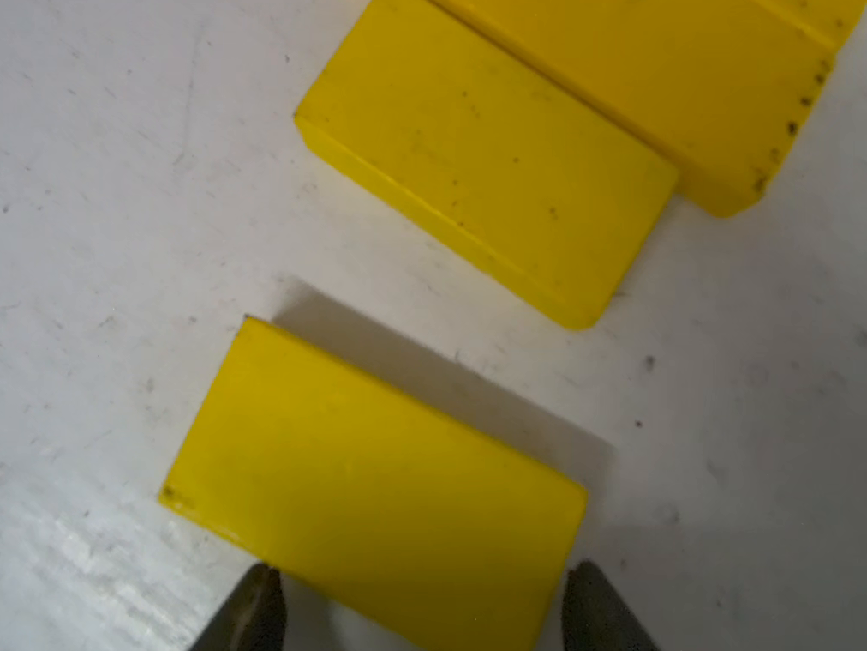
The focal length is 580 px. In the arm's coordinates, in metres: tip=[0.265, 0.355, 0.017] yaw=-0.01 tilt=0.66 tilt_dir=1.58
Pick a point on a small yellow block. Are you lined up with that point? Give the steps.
Small yellow block: at (375, 502)
Where the gripper would land if lowered straight down: (426, 596)
Error right in the image ≈ -0.008 m
Error up in the image ≈ 0.015 m
Image right, in the arm's axes = (cos(yaw), sin(yaw)) = (cos(-0.01), sin(-0.01)) = (1.000, -0.010)
Image up, in the arm's axes = (-sin(yaw), cos(yaw)) = (0.010, 1.000)
Move = error right * image right + error up * image up = -0.008 * (1.000, -0.010) + 0.015 * (0.010, 1.000) = (-0.008, 0.015) m
Goal = tip + move = (0.265, 0.355) + (-0.008, 0.015) = (0.257, 0.370) m
Length of the move = sqrt((-0.008)^2 + 0.015^2) = 0.017 m
Lined up (within 0.02 m)? 0.017 < 0.02, so yes
